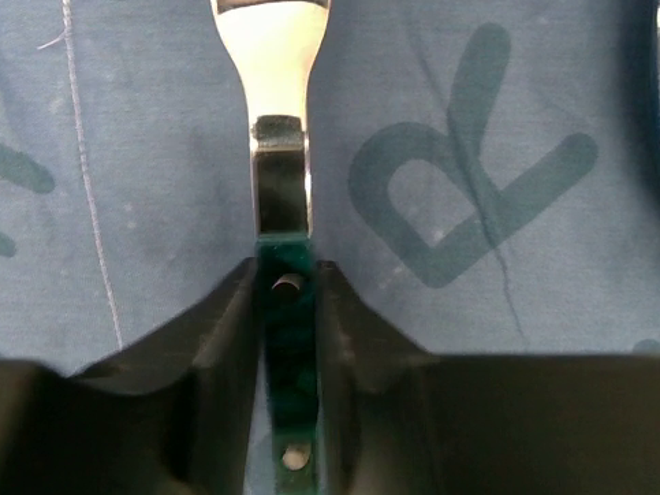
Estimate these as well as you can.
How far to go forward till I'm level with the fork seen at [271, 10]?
Around 1.9 centimetres
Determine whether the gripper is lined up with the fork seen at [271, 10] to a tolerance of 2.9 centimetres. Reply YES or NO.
NO
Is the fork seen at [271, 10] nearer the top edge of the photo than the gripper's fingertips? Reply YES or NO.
YES
